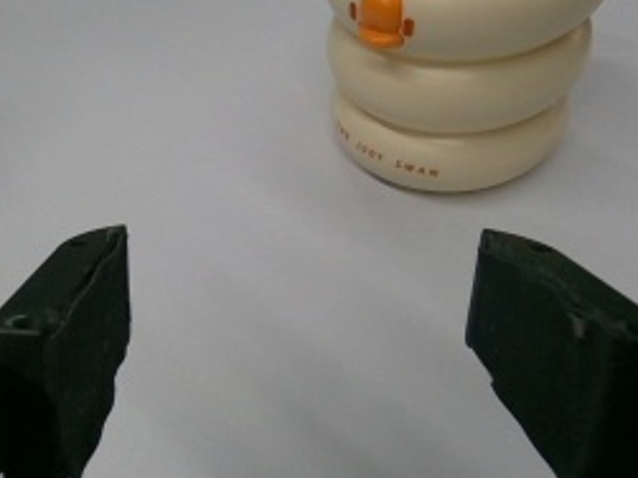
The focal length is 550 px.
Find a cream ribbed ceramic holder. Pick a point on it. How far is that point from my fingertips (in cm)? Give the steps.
Where the fingertips would meet: at (289, 253), depth ≈ 11.2 cm
Cream ribbed ceramic holder: at (461, 36), depth ≈ 17.9 cm
Ahead = object depth - fingertip depth = 17.9 - 11.2 = 6.7 cm
Right of the fingertips ≈ 6.1 cm
Down from the fingertips ≈ -6.7 cm
Straight-line distance = √(ahead² + right² + down²) = √(6.7² + 6.1² + (-6.7)²) = 11.3 cm
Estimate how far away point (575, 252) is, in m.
0.207
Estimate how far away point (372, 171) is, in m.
0.243
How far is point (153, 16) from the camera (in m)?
0.394
